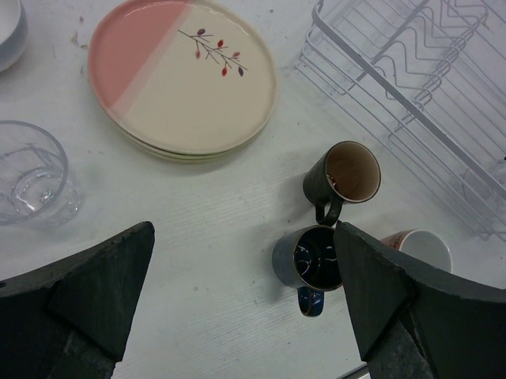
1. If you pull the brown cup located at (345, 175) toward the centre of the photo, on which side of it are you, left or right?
left
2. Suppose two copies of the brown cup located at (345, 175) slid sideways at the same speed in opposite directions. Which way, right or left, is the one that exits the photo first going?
right
